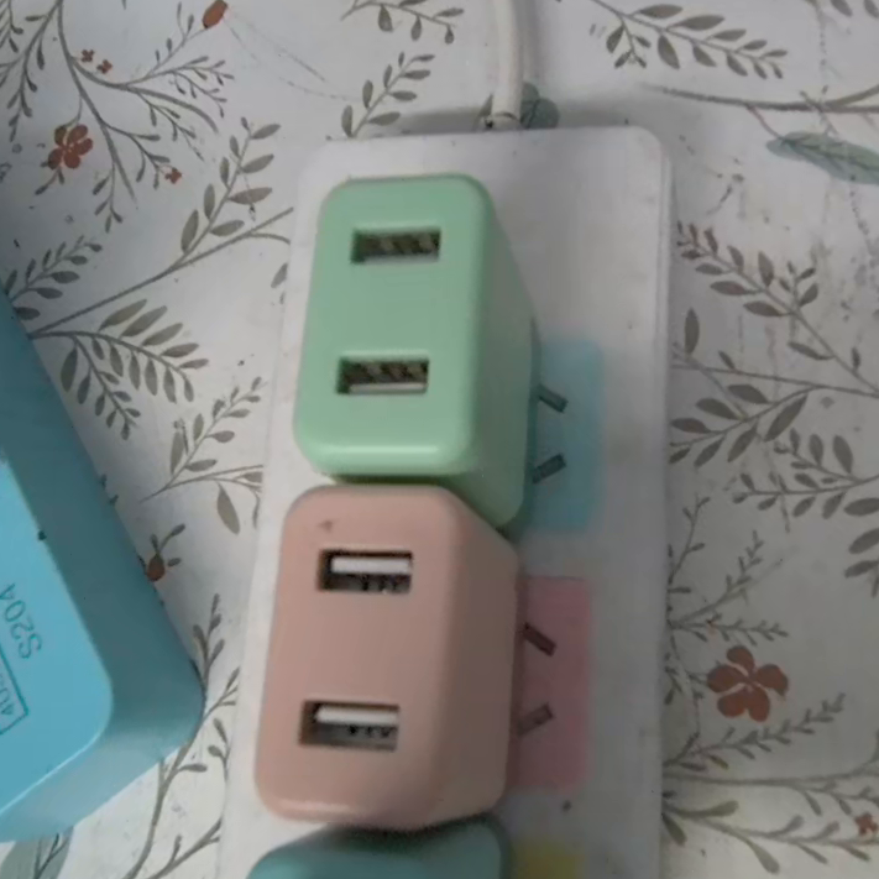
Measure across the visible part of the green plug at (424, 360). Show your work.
Actual span ~ 4.1 cm
Edges: (409, 481), (448, 173)
Apparent span = sqrt((448 - 409)**2 + (481 - 173)**2) = 310 px
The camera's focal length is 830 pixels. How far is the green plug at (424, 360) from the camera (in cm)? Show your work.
Distance from the camera = focal length * actual span / apparent span = 830 * 4.1 / 310 = 11.0 cm
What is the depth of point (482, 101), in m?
0.205
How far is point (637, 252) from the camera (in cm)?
15.7
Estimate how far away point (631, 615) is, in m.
0.145
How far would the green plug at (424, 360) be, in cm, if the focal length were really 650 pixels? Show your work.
Distance from the camera = focal length * actual span / apparent span = 650 * 4.1 / 310 = 8.6 cm
